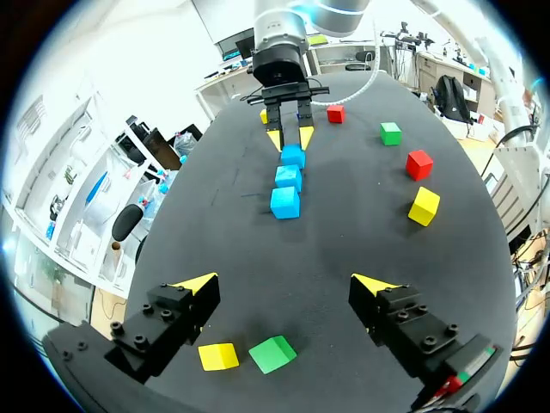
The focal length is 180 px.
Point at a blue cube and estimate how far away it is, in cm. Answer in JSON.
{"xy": [285, 198], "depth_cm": 22.4}
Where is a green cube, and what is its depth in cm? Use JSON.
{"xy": [390, 132], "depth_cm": 24.2}
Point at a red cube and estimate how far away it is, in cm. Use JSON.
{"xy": [418, 163], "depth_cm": 19.0}
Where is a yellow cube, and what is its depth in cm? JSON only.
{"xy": [423, 212], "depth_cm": 16.3}
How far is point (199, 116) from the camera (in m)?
2.390
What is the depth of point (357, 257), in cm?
18.3
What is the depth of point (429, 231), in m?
0.166
